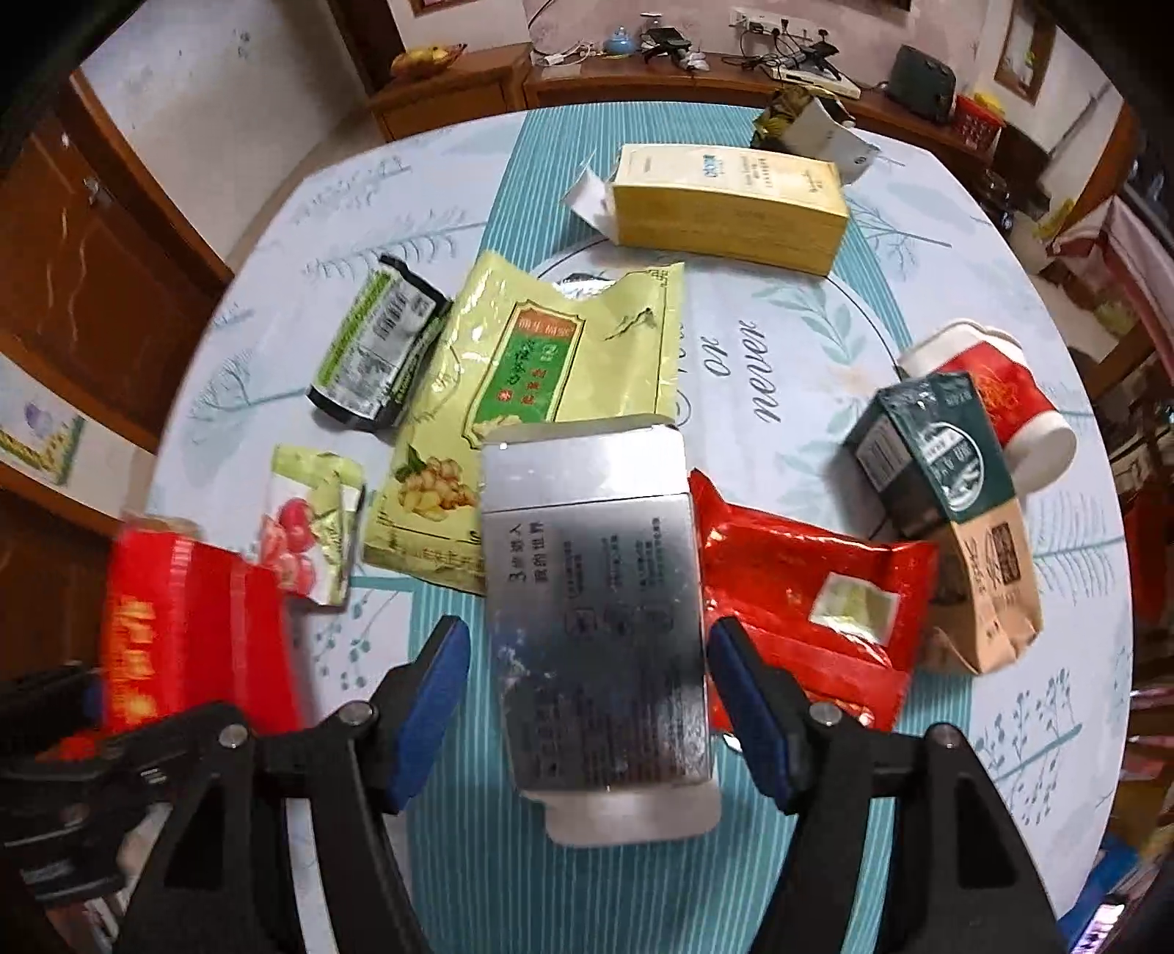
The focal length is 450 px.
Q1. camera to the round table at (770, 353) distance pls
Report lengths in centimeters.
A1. 17.4 centimeters

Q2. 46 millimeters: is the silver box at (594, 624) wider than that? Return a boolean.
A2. true

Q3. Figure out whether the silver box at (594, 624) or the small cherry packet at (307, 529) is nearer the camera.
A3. the silver box

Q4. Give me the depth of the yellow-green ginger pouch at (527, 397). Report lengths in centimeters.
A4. 15.6 centimeters

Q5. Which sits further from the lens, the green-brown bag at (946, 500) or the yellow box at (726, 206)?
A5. the yellow box

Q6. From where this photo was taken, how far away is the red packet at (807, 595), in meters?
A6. 0.134 meters

